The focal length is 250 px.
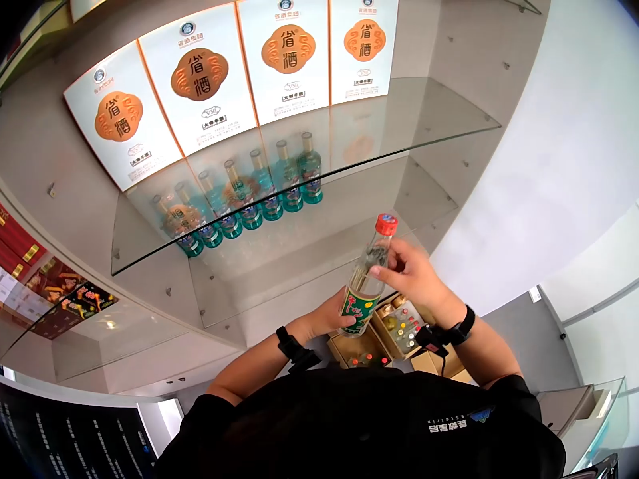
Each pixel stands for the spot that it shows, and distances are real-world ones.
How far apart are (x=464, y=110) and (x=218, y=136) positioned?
2.402ft

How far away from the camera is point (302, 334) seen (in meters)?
0.45

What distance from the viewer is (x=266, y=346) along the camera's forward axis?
1.403ft

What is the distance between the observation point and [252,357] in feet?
1.31

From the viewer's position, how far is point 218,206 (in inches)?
26.15

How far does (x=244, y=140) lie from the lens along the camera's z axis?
575 mm

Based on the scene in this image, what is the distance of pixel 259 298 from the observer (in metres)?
1.18

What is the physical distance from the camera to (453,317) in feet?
1.07

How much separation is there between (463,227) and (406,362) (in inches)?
39.24

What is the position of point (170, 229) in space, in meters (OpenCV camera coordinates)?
(-0.432, -0.032, 0.621)

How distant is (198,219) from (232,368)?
443 millimetres

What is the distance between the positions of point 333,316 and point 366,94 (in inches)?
20.40

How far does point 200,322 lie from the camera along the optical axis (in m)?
0.65

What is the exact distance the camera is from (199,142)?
1.442 feet

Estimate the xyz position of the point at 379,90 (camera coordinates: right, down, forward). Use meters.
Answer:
(0.147, -0.383, 0.531)

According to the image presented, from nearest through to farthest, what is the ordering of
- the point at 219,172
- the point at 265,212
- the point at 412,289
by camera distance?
the point at 412,289, the point at 219,172, the point at 265,212

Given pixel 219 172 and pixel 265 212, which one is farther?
pixel 265 212

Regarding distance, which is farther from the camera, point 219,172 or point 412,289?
point 219,172

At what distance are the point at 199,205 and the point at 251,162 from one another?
0.644ft

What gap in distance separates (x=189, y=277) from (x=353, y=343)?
4.035 ft

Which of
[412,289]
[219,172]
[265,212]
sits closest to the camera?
[412,289]

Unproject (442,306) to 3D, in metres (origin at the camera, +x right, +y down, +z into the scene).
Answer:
(0.185, 0.102, 0.330)
